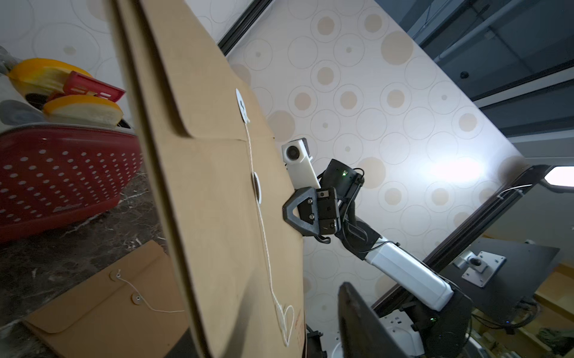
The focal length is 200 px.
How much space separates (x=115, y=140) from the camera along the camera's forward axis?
0.339m

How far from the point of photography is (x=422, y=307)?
0.407m

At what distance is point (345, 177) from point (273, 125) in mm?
438

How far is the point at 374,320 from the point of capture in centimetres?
6.9

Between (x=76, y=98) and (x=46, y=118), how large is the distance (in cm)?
4.1

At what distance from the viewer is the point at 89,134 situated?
297mm

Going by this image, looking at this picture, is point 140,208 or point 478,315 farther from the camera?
point 478,315

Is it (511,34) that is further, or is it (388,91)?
(511,34)

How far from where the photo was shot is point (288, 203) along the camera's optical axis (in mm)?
239

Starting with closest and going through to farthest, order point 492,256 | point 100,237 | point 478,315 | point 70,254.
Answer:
point 70,254
point 100,237
point 478,315
point 492,256

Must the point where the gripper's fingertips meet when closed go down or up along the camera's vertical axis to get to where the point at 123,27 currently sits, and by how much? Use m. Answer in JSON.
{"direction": "up", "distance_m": 0.083}

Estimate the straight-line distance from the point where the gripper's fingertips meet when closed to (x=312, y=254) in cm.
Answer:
69.3

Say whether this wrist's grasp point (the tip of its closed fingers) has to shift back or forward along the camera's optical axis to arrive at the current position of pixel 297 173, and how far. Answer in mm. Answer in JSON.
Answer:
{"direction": "forward", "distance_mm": 222}

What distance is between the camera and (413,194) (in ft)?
2.335

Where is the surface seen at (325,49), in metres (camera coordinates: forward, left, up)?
(0.706, -0.144, 0.428)

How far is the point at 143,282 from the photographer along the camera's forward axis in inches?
15.66

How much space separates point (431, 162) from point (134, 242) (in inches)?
35.68

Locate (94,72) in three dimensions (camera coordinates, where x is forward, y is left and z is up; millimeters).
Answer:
(472, 448, 235)

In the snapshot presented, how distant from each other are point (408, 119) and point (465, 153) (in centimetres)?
22.3

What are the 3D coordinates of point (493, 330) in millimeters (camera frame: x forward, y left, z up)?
(550, -574, -390)

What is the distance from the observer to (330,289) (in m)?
0.750

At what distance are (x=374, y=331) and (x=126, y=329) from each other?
424 mm

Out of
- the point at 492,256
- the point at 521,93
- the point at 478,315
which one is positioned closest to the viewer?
the point at 478,315

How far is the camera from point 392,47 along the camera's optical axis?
69.1 centimetres

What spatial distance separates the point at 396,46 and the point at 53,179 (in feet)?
3.035

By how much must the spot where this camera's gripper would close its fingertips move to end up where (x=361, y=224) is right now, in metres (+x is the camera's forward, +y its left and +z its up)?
(0.293, -0.148, -0.031)

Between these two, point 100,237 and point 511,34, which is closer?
point 100,237
